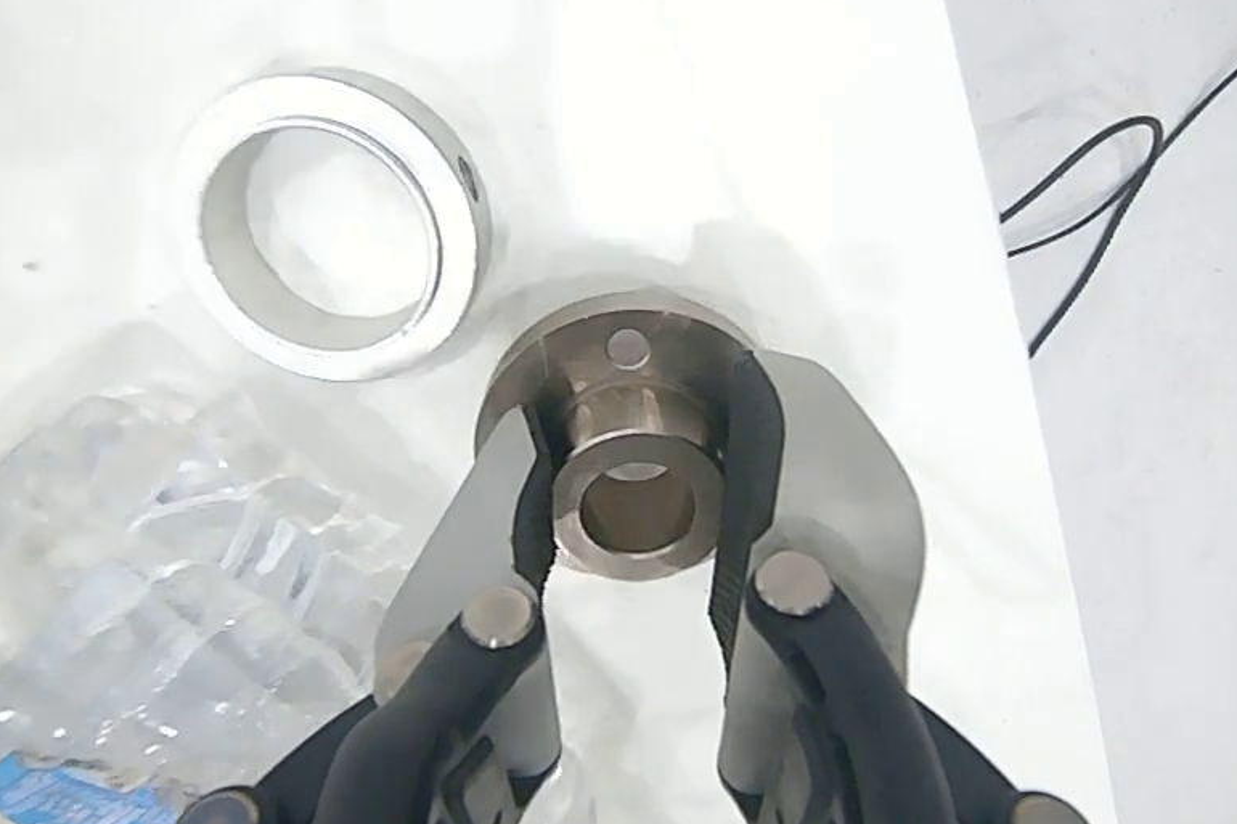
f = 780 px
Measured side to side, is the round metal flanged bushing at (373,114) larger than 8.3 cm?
No

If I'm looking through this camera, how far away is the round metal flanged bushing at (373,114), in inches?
The depth is 4.7 in.

